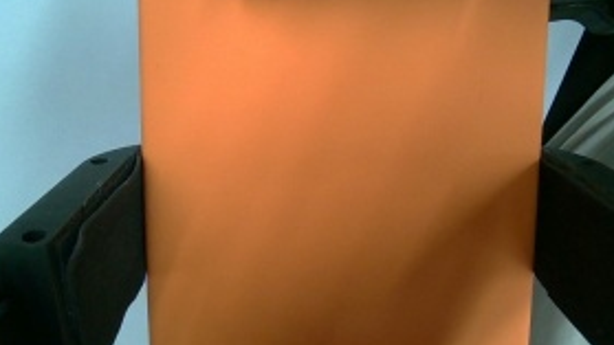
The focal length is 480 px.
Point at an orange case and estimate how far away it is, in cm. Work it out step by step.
Position in the image: (342, 102)
Opposite edges: (148, 173), (535, 173)
Apparent size = 535 - 148 = 387 px
Physical size: about 6.8 cm
Distance = focal length * physical size / apparent size = 480 * 6.8 / 387 = 8.4 cm
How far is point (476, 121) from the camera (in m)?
0.083
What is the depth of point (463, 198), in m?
0.085
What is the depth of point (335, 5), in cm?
8.0
